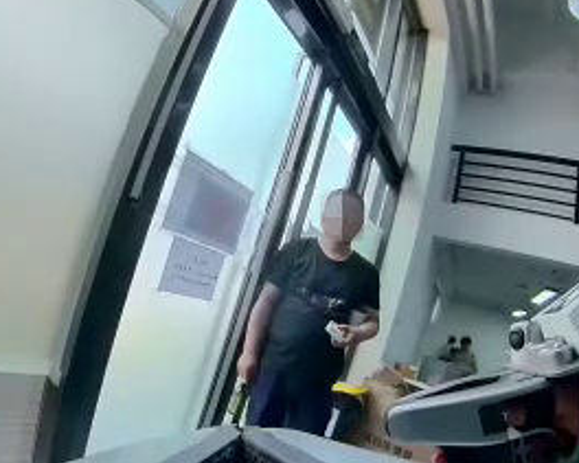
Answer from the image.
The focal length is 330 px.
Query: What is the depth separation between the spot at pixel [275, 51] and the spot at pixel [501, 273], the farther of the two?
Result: 2.85 m
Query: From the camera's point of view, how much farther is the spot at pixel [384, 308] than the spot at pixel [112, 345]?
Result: 2.04 m
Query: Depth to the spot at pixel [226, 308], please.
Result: 1.47 m
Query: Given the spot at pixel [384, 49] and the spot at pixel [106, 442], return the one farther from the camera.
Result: The spot at pixel [384, 49]
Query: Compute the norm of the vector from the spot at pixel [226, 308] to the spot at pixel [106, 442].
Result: 0.77 m
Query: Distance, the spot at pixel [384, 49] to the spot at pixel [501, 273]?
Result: 3.45 m
